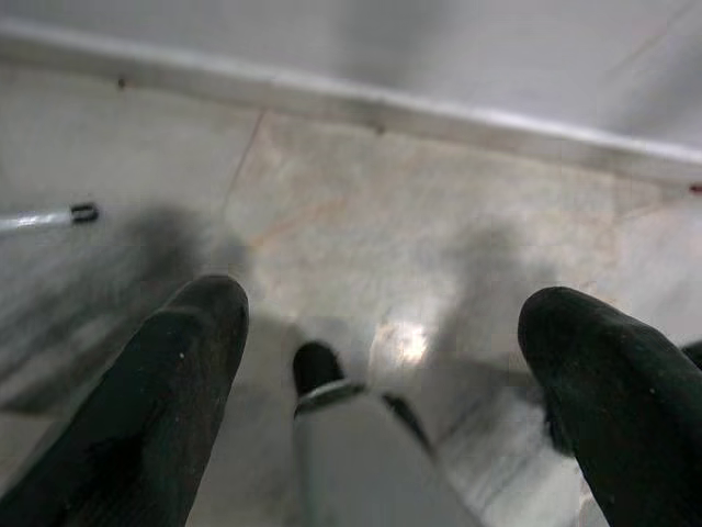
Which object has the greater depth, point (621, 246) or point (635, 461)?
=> point (621, 246)
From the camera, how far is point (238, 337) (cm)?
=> 9.1 centimetres
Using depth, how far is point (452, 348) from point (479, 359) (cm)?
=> 4.4 centimetres
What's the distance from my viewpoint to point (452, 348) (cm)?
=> 65.4 centimetres
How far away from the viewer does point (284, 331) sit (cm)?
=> 63.1 centimetres
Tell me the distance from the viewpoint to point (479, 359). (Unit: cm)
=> 65.6 centimetres
